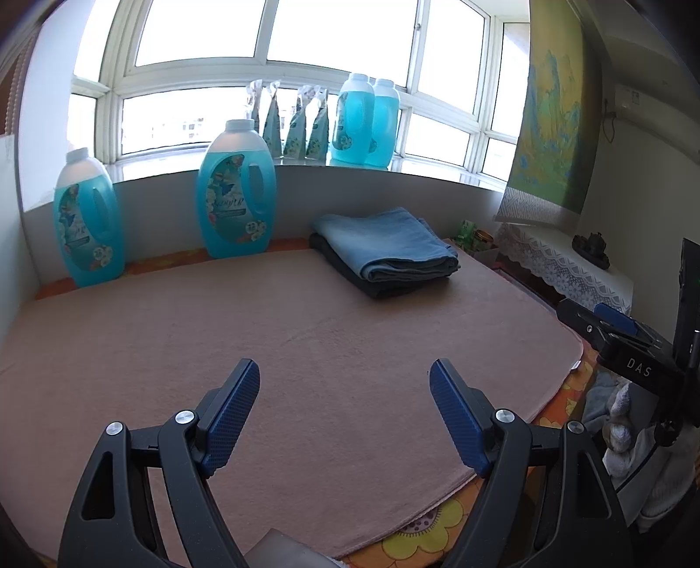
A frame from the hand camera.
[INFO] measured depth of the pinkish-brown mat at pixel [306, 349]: 13.1 in
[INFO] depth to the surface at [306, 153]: 26.6 in
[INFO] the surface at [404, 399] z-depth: 11.2 in
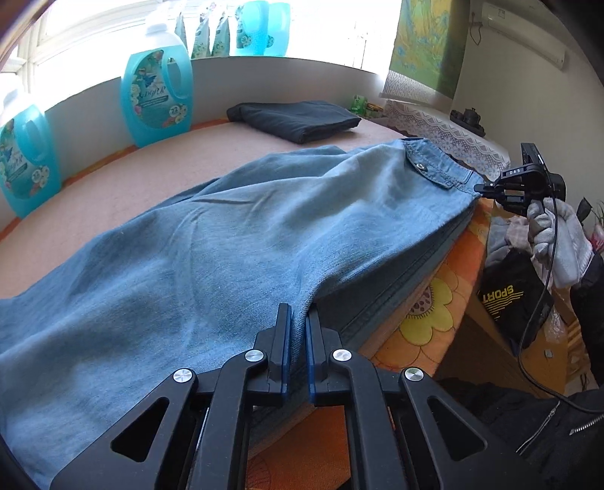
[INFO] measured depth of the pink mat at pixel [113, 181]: 10.8 in
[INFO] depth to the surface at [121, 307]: 4.8 in
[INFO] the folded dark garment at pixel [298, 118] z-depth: 16.6 in
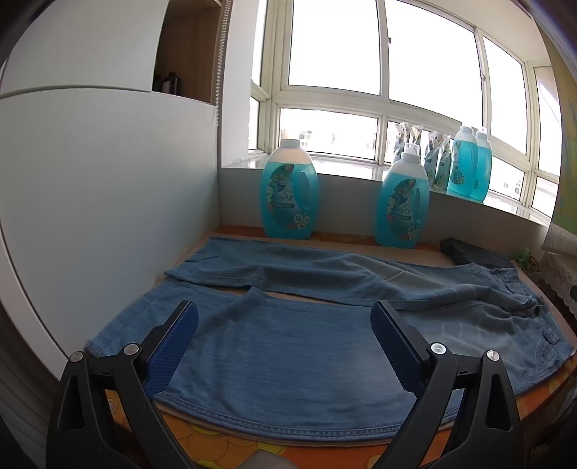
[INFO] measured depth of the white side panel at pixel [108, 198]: 10.2 in
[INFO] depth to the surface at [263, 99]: 46.6 in
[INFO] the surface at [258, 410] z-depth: 7.4 in
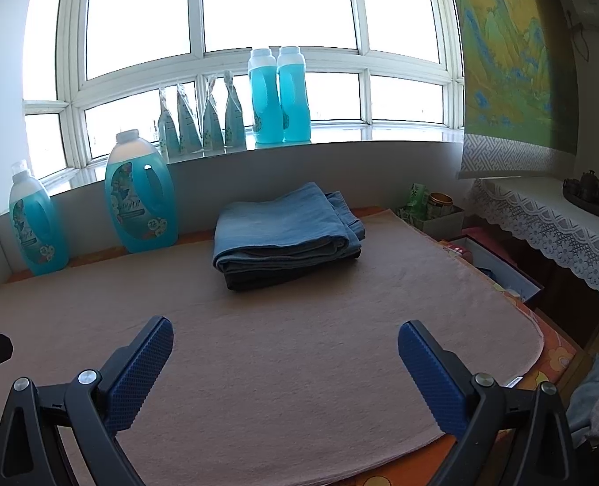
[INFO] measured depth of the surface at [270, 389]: 10.1 in
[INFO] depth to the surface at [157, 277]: 17.9 in
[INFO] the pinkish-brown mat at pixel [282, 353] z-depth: 11.9 in
